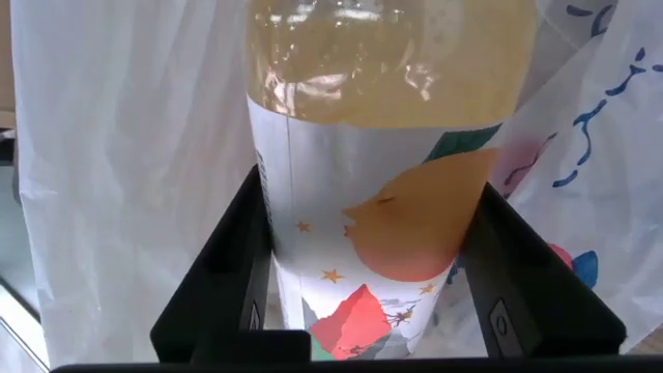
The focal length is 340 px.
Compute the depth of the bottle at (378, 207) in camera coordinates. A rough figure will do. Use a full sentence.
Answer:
From the lens, the bottle at (378, 207) is about 8 centimeters away.
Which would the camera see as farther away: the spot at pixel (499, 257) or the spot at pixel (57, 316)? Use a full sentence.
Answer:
Seen from the camera, of the spot at pixel (499, 257) and the spot at pixel (57, 316) the further one is the spot at pixel (57, 316).
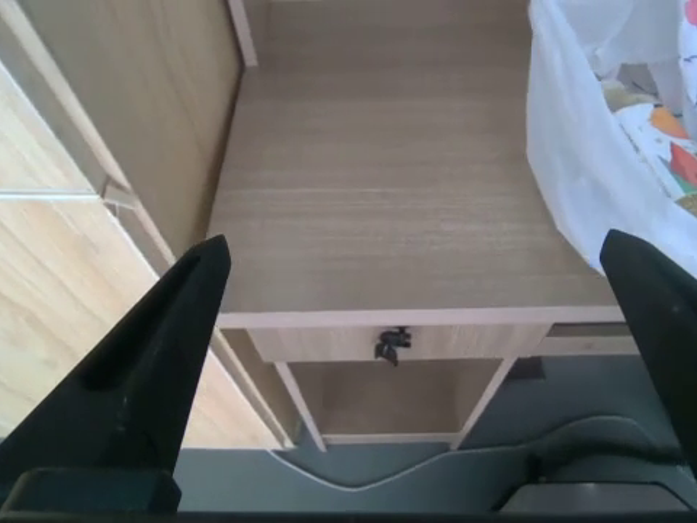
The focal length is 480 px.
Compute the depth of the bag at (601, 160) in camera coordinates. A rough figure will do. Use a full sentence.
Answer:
From the lens, the bag at (601, 160) is about 35 centimeters away.
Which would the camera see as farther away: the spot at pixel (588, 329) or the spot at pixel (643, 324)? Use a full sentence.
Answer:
Seen from the camera, of the spot at pixel (588, 329) and the spot at pixel (643, 324) the further one is the spot at pixel (588, 329).
